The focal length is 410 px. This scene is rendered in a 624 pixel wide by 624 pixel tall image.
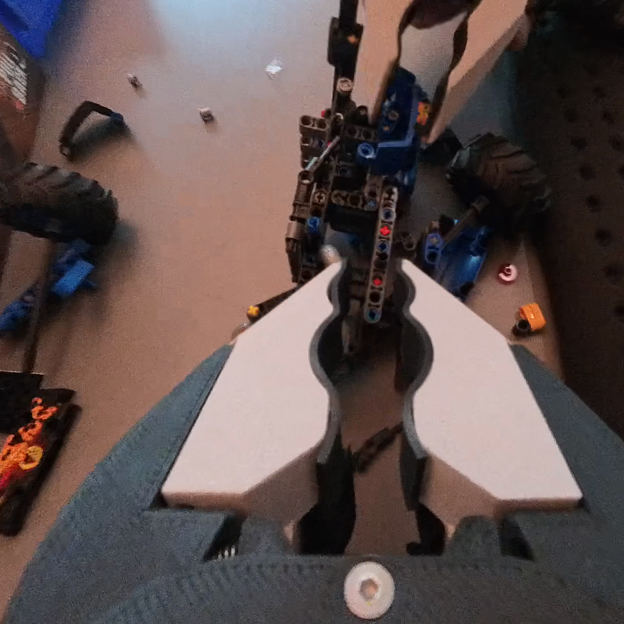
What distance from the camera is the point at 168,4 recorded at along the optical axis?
0.358 metres

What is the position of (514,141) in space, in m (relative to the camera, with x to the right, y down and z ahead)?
(0.137, -0.113, 0.251)

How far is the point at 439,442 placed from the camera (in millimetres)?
69

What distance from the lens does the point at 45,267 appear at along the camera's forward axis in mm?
244

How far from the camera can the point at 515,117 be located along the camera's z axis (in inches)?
9.87

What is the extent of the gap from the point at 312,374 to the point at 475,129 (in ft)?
0.810

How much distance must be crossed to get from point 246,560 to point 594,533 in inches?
1.91

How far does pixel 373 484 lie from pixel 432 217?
15.6cm

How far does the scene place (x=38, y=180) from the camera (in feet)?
0.758

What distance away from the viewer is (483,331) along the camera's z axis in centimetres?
9.3

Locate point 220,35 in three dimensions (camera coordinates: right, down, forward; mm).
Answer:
(-67, -218, 334)

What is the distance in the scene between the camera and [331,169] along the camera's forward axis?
18.0 centimetres

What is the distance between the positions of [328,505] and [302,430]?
0.457 ft

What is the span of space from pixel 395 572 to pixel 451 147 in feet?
0.830

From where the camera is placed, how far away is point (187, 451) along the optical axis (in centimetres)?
7.5

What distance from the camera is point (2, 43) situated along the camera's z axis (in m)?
0.310

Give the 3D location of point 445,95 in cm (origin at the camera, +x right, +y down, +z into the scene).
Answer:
(5.9, -9.3, 16.7)
